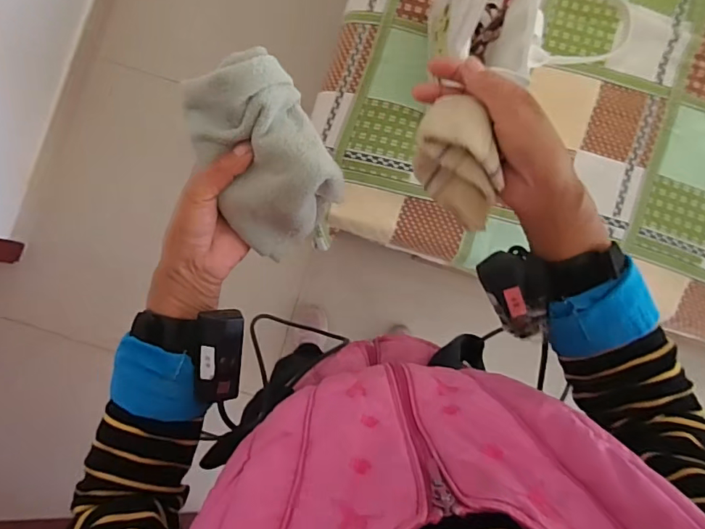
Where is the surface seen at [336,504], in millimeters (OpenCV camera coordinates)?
(-8, 116, 237)

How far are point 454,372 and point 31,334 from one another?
1.44m

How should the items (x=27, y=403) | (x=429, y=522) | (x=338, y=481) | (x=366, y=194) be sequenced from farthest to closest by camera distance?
(x=27, y=403) → (x=366, y=194) → (x=338, y=481) → (x=429, y=522)

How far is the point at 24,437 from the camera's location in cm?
143.2

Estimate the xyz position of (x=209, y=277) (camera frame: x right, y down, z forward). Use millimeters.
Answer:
(-113, 10, 388)

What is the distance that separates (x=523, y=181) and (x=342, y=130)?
2.021 feet

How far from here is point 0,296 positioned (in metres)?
1.35

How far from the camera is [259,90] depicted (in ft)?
1.14

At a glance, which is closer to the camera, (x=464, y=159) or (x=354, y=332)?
(x=464, y=159)

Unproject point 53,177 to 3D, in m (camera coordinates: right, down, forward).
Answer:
(-0.855, -0.249, 1.384)

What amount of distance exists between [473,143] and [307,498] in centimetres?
26.2

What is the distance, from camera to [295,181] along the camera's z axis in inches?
14.02

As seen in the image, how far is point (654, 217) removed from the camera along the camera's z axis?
0.98 metres

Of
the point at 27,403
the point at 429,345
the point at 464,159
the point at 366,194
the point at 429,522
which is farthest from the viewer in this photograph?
the point at 27,403

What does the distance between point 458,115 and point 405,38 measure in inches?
26.22

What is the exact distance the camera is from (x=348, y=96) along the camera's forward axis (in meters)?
0.96

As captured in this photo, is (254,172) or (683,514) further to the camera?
(254,172)

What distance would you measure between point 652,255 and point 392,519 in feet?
3.18

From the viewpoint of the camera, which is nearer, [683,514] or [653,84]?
[683,514]

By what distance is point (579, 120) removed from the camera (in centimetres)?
98.1

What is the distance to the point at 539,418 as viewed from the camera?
298 mm

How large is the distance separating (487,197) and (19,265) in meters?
1.42

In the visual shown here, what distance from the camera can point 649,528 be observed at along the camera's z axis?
0.22 metres
